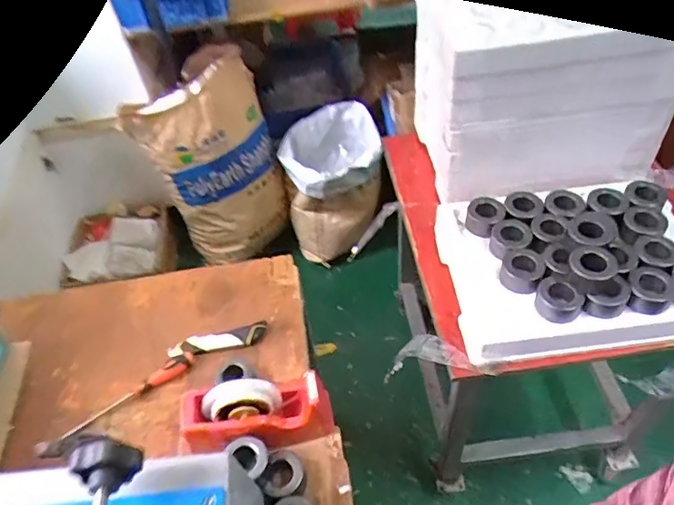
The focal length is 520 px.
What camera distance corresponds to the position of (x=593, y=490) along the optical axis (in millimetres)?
1255

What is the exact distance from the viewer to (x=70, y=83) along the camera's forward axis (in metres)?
1.531

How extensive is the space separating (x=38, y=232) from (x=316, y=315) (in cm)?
97.1

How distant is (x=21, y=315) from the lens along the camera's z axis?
0.941m

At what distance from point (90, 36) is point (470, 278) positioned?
126.9cm

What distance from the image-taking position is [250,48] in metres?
2.170

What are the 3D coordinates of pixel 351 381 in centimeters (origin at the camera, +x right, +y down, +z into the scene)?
(4.1, 37.7, 151.4)

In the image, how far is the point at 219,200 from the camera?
1.602 m

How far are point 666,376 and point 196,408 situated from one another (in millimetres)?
728

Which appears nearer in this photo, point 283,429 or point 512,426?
point 283,429

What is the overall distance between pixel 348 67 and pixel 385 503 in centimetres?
184.2

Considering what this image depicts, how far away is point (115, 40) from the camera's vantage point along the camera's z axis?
4.808 ft

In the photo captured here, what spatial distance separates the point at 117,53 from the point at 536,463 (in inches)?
62.57

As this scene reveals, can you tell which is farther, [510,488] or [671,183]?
[510,488]

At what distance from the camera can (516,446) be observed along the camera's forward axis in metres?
1.154

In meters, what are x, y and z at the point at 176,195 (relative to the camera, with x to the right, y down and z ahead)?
(-0.492, -0.174, 1.584)

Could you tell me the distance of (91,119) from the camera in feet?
5.275

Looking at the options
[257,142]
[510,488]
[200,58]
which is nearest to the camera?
[510,488]

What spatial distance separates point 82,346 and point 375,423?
81.9 centimetres

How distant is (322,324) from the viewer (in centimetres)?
178.6

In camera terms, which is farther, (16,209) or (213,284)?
(16,209)

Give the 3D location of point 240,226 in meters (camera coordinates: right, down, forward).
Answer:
(-0.319, -0.085, 1.698)

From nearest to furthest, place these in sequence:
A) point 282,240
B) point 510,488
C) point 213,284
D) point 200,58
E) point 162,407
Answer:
point 162,407 → point 213,284 → point 510,488 → point 200,58 → point 282,240
